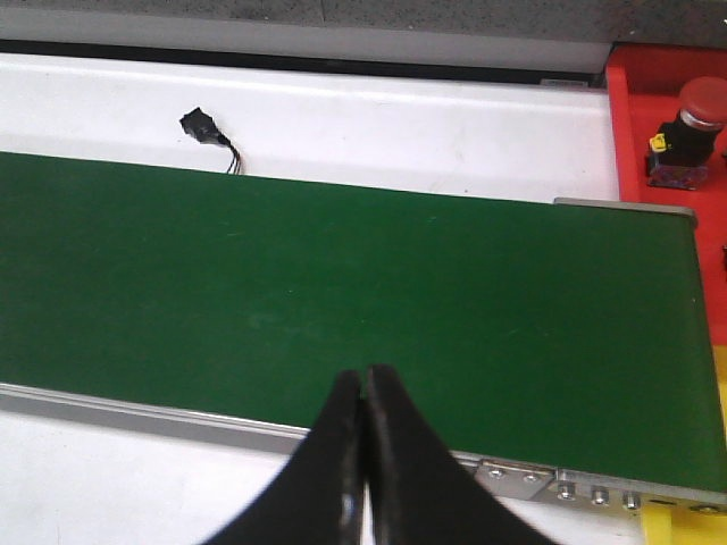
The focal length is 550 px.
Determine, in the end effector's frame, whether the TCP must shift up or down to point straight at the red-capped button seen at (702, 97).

up

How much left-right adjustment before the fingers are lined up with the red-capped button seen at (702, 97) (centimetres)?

21.2 centimetres right

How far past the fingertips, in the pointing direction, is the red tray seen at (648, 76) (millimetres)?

about 359 millimetres

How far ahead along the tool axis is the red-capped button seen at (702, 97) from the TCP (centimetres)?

about 26.1 centimetres

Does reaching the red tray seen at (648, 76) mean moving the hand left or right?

right

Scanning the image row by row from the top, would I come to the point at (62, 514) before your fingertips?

no

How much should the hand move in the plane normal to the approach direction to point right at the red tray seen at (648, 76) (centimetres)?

22.3 centimetres right and 5.2 centimetres up

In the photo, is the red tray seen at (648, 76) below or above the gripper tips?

above

